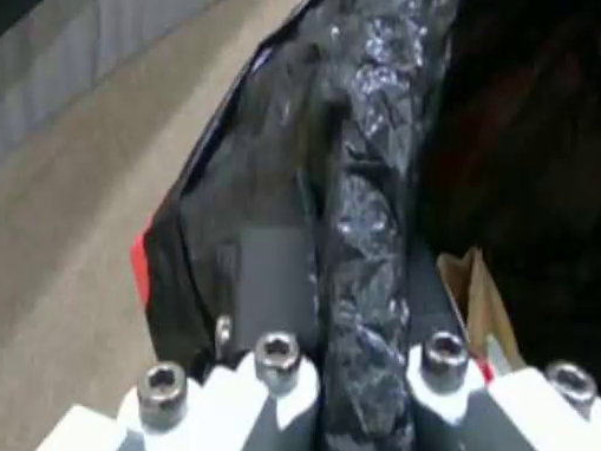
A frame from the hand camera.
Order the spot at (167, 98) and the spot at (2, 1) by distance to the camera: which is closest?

the spot at (2, 1)

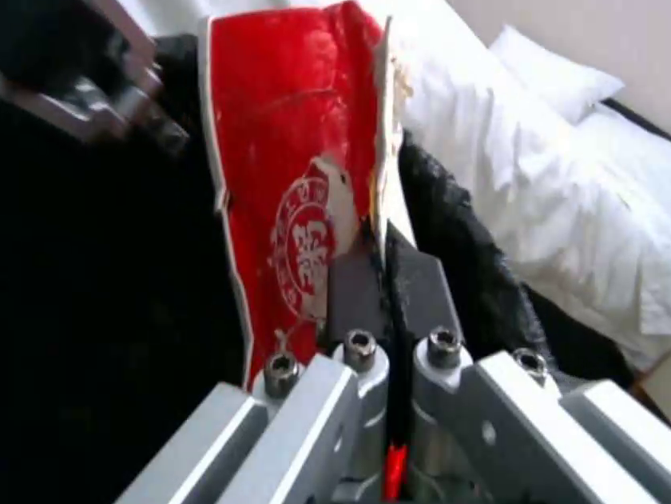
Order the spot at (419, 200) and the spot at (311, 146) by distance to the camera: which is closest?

the spot at (311, 146)

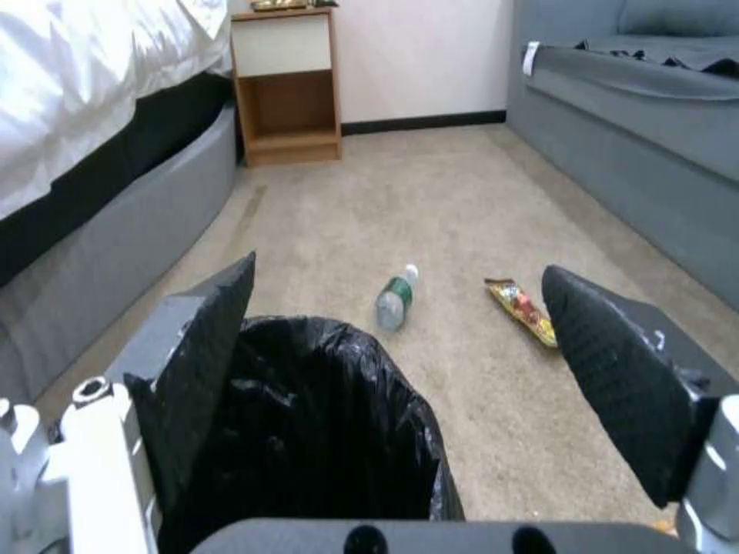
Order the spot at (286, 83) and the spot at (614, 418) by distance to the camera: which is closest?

the spot at (614, 418)

